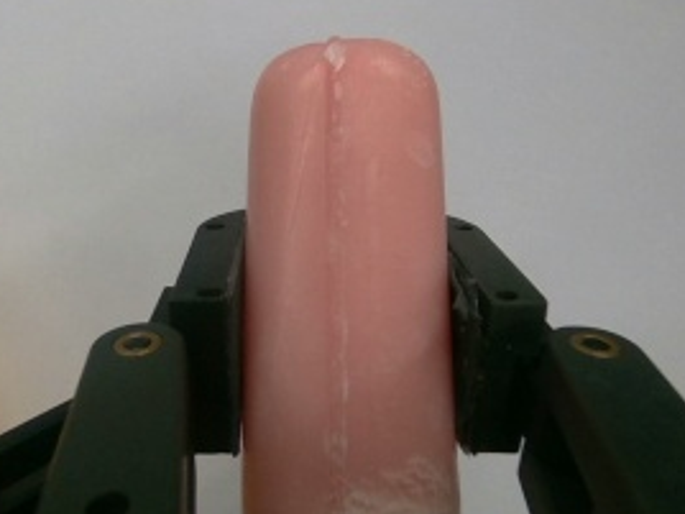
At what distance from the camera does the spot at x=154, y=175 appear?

227mm

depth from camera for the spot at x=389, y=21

277mm

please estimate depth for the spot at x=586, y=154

257mm

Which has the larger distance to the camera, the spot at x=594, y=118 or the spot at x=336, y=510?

The spot at x=594, y=118

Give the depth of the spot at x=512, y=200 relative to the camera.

243mm

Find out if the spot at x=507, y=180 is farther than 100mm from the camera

Yes

